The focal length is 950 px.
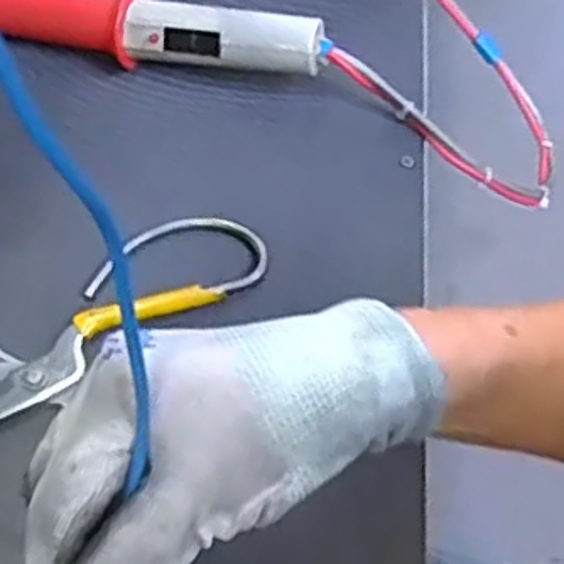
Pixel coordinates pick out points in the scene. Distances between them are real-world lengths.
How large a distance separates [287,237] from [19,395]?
149 mm

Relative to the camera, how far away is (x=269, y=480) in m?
0.283

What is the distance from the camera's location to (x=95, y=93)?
20.05 inches

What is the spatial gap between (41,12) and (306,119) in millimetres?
162

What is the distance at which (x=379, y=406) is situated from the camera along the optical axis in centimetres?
29.5

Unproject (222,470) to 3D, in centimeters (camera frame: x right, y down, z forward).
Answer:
(-1.8, 5.5, 27.7)

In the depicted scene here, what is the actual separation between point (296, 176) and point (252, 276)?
6.1 centimetres

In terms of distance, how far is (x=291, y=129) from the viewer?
1.658 ft

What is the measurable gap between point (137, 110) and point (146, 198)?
57 millimetres

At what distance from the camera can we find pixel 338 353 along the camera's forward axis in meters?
0.297

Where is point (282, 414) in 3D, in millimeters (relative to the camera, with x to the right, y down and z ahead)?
(0, 39, 283)

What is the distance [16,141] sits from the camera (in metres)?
0.492

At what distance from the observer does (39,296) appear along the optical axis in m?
0.456

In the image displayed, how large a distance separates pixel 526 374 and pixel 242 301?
163 millimetres

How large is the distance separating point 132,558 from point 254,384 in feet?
0.204

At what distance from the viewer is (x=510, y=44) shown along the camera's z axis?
146.9cm

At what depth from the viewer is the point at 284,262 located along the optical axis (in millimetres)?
463

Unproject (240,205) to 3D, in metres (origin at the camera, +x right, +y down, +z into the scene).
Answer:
(-0.021, -0.039, 0.478)
